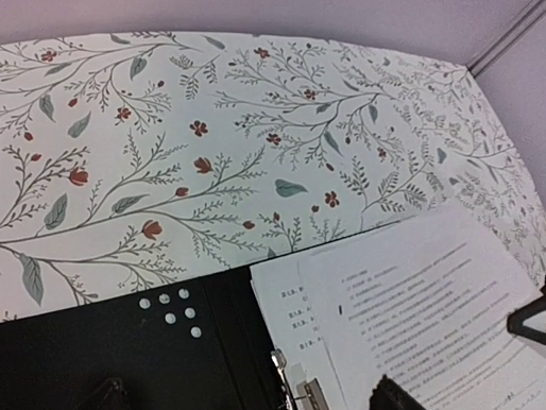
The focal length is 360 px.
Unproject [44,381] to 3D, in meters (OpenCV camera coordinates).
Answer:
(-0.151, 0.118, 0.187)

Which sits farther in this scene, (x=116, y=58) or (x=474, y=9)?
(x=474, y=9)

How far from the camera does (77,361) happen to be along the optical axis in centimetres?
20.3

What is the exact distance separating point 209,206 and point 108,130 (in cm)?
11.2

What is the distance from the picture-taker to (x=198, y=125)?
1.060 ft

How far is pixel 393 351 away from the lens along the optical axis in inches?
11.79

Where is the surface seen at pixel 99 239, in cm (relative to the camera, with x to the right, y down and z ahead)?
(-12.8, 2.5, 24.6)

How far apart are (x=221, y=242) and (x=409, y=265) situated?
194mm

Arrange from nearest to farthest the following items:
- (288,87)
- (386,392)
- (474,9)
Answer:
(386,392) < (288,87) < (474,9)

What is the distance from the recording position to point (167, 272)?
25.7cm

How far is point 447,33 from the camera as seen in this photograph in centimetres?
55.4

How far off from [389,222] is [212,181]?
0.613ft

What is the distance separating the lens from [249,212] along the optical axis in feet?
1.003

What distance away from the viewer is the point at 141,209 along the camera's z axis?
0.884 feet

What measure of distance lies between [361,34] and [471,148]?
24.2 cm

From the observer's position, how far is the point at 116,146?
0.927ft

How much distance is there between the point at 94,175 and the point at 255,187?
0.139 metres

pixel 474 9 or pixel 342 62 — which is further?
pixel 474 9

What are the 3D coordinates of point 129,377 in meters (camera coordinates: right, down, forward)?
(-0.096, 0.117, 0.213)

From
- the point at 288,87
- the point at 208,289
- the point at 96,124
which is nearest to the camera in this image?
the point at 208,289

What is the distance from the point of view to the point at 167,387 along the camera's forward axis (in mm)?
220

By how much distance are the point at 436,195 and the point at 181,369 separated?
0.349 m

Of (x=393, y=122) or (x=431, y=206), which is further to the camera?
(x=393, y=122)
